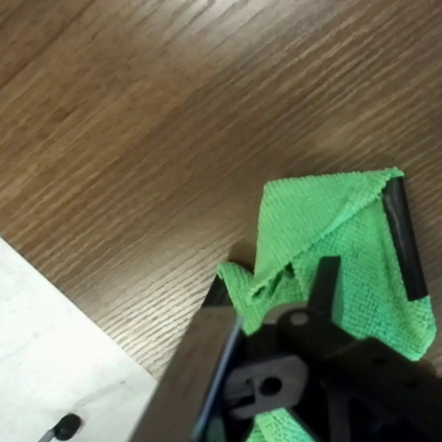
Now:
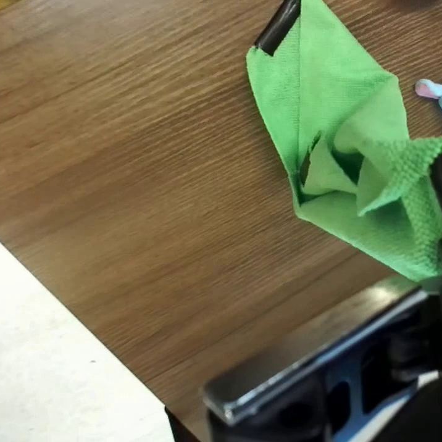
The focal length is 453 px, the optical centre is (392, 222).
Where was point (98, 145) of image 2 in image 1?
[157, 104]
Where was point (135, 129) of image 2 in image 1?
[212, 62]
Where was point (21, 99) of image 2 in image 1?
[23, 31]
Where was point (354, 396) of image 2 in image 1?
on the gripper
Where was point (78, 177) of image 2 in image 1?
[138, 169]
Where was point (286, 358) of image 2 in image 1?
on the gripper
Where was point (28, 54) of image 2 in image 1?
out of view
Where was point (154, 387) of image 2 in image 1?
out of view
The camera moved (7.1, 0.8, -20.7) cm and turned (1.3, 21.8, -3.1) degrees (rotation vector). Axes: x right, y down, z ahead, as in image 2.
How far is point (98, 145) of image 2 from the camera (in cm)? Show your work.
Match in image 1: (157, 104)
Lens distortion: small
Without the rotation = (157, 104) rotated by (-1.3, -21.8, 3.1) degrees = (-119, 53)
Disparity in x = -119 - 98 = -217 px
Pixels from centre = -119 - 392 = -511 px
Depth = (focal length · move right - pixels from centre · move ahead) / disparity = (453 · 7.1 - (-511) · (-20.7)) / (-217) = (3216.3 - 10577.7) / (-217) = -7361.4 / (-217) = 33.9 cm
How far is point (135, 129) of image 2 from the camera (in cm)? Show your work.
Match in image 1: (212, 62)
Lens distortion: small
Without the rotation = (212, 62) rotated by (-1.3, -21.8, 3.1) degrees = (-21, 14)
Disparity in x = -21 - 135 = -156 px
Pixels from centre = -21 - 392 = -413 px
Depth = (focal length · move right - pixels from centre · move ahead) / disparity = (453 · 7.1 - (-413) · (-20.7)) / (-156) = (3216.3 - 8549.1) / (-156) = -5332.8 / (-156) = 34.2 cm
